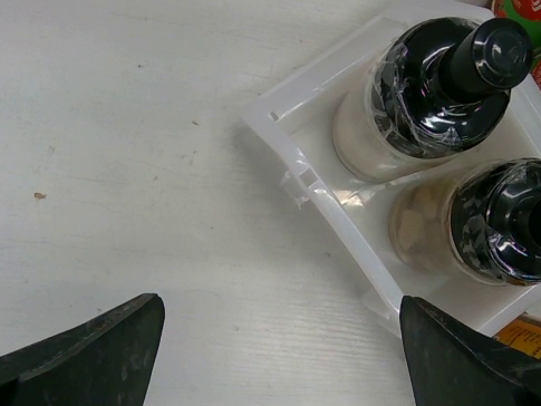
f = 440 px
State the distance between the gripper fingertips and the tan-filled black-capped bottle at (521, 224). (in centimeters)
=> 11 centimeters.
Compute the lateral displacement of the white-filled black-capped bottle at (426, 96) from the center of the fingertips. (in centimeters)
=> 6 centimeters to the right.
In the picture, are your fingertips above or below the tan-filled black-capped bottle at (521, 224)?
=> Below.
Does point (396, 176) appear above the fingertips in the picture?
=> Yes.
